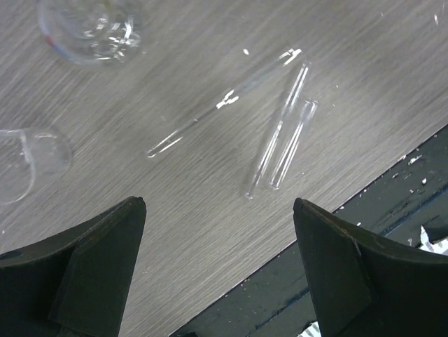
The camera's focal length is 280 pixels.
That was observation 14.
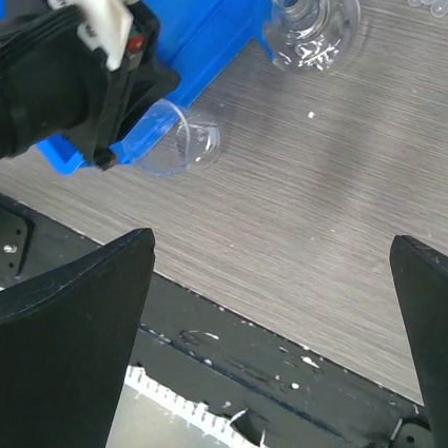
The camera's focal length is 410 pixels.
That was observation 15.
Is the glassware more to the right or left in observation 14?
left
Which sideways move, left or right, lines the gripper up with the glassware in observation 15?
right
